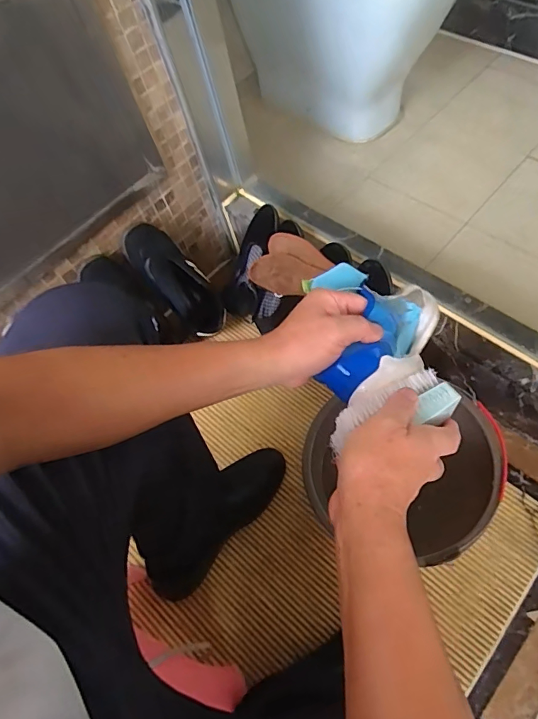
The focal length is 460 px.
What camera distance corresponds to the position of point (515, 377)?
0.700 meters

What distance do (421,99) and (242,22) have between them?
1.771 ft

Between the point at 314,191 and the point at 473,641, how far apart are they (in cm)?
105.3

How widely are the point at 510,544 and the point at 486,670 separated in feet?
0.618

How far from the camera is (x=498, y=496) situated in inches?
22.65

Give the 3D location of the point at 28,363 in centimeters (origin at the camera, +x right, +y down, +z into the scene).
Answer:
(-18.7, 0.4, 38.8)

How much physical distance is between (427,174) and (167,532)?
1058 mm

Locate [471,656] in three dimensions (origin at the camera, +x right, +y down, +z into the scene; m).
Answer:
(0.305, 0.444, 0.632)

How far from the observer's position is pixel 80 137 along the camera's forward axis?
697 millimetres

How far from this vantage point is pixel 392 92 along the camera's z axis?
3.956ft

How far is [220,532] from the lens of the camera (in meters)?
0.738

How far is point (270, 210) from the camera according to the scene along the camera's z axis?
0.935 meters

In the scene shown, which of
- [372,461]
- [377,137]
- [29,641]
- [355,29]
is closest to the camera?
[372,461]

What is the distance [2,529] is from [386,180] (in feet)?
3.726

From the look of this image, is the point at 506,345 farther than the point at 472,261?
No

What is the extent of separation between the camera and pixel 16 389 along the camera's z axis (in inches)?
14.59

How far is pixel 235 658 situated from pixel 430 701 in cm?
55.5

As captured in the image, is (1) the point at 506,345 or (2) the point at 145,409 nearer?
(2) the point at 145,409

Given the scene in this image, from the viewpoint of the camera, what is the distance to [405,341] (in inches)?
19.77

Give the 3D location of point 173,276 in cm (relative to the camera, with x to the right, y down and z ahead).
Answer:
(-18.0, -16.0, 93.9)

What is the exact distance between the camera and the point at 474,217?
107.9cm

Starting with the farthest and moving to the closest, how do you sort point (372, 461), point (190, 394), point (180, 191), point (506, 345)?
point (180, 191), point (506, 345), point (190, 394), point (372, 461)
